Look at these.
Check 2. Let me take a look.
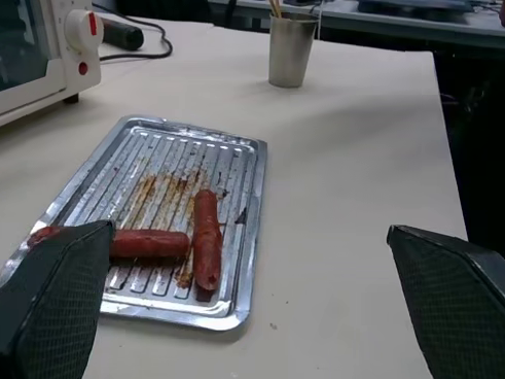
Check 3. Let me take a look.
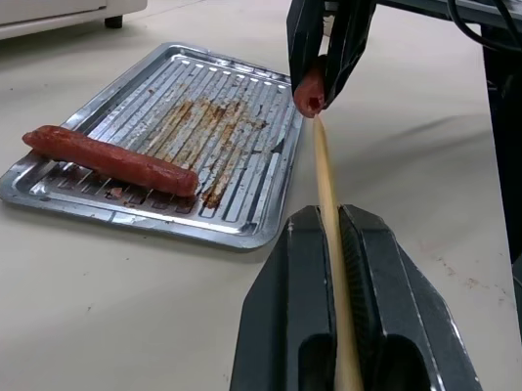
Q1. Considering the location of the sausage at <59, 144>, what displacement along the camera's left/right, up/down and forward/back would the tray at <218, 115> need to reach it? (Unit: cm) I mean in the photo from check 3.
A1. left: 6.7 centimetres, down: 3.2 centimetres and back: 8.4 centimetres

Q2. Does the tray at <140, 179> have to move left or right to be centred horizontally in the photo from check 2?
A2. right

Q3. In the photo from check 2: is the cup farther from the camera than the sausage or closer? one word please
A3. farther

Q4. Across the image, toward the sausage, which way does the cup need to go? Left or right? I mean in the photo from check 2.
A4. left

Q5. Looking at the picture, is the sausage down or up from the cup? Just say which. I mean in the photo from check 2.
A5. down

